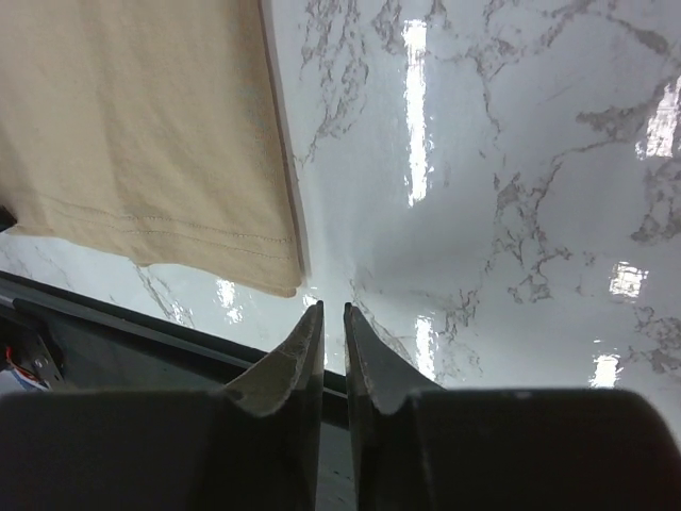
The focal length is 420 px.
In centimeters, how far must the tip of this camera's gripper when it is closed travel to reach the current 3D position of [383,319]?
2.5

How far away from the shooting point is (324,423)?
0.214 metres

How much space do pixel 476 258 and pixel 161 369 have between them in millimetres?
231

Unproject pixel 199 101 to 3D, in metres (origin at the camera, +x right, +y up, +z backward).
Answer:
(-0.054, 0.060, -0.159)

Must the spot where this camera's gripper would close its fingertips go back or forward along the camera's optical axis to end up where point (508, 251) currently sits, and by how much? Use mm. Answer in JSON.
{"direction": "back", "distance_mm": 22}

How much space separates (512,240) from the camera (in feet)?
0.409

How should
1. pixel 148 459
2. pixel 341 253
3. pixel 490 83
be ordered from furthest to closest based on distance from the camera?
1. pixel 341 253
2. pixel 490 83
3. pixel 148 459

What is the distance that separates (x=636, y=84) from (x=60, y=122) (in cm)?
24.3

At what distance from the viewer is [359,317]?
130mm

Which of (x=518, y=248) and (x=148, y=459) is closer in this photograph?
(x=148, y=459)

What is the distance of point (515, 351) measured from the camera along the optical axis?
14.2 cm

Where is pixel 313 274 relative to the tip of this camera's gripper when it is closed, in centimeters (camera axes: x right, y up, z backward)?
(-0.8, 1.3, -2.3)

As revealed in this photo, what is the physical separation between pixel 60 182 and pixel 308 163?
17.5 centimetres

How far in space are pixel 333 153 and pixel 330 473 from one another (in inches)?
7.13

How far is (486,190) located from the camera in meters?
0.122

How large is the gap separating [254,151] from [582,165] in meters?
0.108

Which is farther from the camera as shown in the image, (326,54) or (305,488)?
(326,54)

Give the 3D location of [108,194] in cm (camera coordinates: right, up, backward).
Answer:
(-12.2, 3.3, -21.9)

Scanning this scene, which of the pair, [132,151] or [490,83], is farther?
[132,151]

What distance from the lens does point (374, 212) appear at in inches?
5.67

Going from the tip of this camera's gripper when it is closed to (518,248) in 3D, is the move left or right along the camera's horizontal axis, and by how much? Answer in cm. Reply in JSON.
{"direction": "right", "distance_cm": 5.6}

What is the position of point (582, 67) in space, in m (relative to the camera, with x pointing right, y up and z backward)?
(0.058, 0.045, -0.098)

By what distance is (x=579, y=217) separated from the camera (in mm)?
113

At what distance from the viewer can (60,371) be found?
1.190 feet

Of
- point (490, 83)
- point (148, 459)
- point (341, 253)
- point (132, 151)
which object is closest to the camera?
point (148, 459)

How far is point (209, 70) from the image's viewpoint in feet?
0.494

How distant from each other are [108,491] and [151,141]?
18.0 cm
